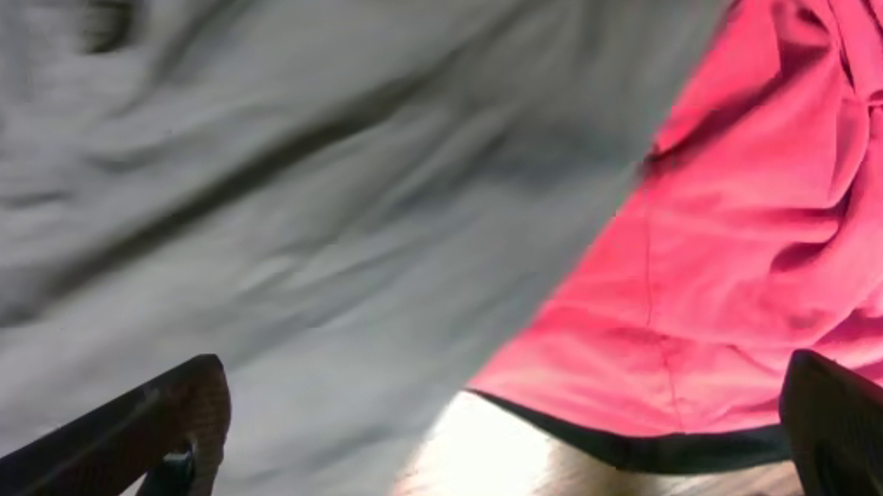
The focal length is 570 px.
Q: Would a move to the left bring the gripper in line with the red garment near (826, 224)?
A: no
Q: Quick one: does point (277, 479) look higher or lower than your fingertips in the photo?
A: lower
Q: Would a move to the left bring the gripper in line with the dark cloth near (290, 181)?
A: yes
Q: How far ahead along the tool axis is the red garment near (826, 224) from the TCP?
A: ~6.4 inches
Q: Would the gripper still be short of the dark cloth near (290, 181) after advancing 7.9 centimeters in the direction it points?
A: yes
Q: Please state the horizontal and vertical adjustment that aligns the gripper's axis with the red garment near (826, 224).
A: right 6.0 inches and down 2.0 inches
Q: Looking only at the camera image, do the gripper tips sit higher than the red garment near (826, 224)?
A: no
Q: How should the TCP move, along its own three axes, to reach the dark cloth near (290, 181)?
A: left 4.1 inches, down 1.5 inches and forward 7.1 inches
